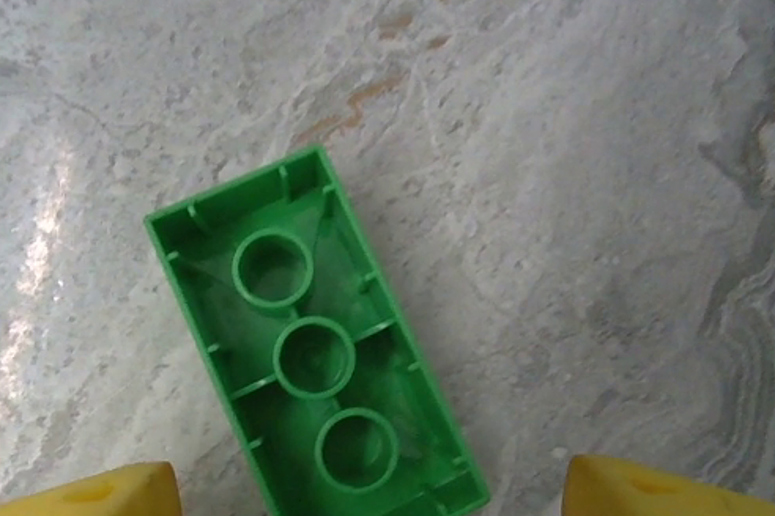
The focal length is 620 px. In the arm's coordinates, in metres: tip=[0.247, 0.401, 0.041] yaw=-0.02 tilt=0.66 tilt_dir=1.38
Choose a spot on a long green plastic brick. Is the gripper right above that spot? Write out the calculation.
Long green plastic brick: pixel (337, 409)
Going straight down, the gripper lands at: (366, 481)
Gap right in the picture ≈ -0.004 m
Gap up in the picture ≈ 0.012 m
Picture right, in the arm's axes = (cos(yaw), sin(yaw)) = (cos(-0.02), sin(-0.02)) = (1.000, -0.020)
Picture up, in the arm's axes = (-sin(yaw), cos(yaw)) = (0.020, 1.000)
Move = gap right · picture right + gap up · picture up = -0.004 · (1.000, -0.020) + 0.012 · (0.020, 1.000) = (-0.004, 0.012) m
New position = tip + move = (0.247, 0.401) + (-0.004, 0.012) = (0.243, 0.413) m
Length of the move = √((-0.004)² + 0.012²) = 0.013 m
Lined up (within 0.02 m)? 0.013 < 0.02, so yes
